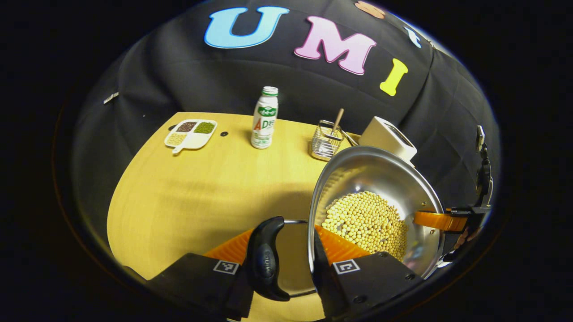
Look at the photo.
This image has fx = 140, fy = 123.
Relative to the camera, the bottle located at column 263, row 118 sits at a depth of 14in.
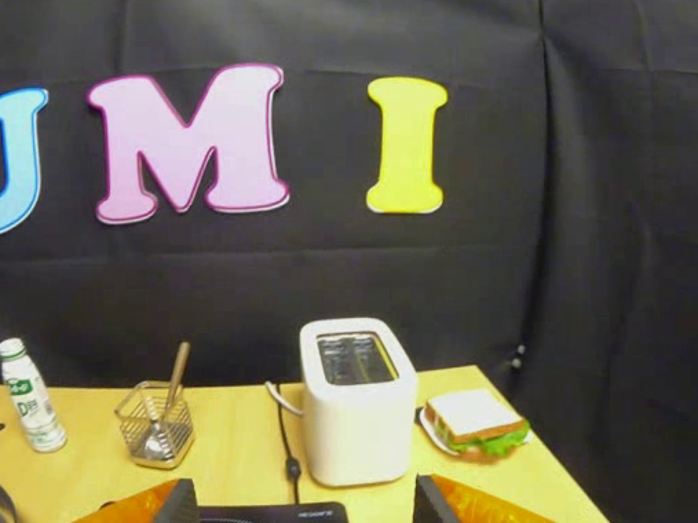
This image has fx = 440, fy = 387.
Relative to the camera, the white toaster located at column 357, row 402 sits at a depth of 18in.
